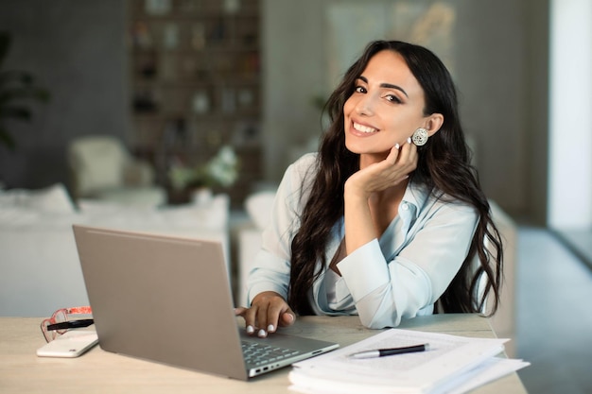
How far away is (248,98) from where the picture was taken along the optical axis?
10.2 m

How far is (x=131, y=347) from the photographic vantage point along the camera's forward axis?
1294mm

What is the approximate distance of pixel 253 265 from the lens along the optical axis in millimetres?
1872

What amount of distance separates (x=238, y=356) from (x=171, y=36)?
9.34 metres

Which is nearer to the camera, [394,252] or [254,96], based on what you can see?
[394,252]

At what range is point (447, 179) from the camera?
1.78 m

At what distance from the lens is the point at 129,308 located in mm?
1253

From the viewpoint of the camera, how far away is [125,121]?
32.1ft

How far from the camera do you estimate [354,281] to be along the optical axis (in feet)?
5.15

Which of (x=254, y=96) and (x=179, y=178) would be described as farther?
(x=254, y=96)

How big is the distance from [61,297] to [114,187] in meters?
5.23

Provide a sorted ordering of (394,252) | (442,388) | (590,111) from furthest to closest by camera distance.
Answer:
1. (590,111)
2. (394,252)
3. (442,388)

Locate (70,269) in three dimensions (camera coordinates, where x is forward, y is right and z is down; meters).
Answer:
(3.05, -0.83, 0.27)

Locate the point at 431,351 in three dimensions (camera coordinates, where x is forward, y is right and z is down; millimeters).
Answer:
(1254, 205, 233)

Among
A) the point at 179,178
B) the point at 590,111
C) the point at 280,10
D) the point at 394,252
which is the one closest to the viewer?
the point at 394,252

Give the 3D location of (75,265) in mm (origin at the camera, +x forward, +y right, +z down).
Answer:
(3049, -810, 253)

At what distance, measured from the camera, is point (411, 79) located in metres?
1.73

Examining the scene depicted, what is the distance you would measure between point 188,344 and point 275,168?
350 inches

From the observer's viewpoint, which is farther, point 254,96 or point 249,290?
point 254,96

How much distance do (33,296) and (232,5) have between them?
7.44 meters

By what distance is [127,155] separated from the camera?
363 inches

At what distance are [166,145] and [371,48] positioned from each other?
862cm

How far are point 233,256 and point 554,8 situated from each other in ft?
17.2
